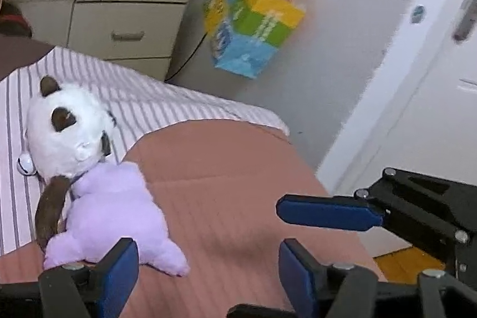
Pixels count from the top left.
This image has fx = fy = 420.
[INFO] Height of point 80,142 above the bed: 0.054 metres
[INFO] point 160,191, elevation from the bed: 0.000 metres
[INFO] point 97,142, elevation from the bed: 0.051 metres
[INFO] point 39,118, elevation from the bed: 0.059 metres
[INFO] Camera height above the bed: 0.263 metres
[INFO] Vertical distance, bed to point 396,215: 0.152 metres
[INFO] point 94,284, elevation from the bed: 0.164 metres
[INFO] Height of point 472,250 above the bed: 0.170 metres
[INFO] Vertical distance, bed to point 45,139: 0.051 metres
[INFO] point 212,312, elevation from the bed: 0.000 metres
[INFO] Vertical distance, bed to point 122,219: 0.033 metres
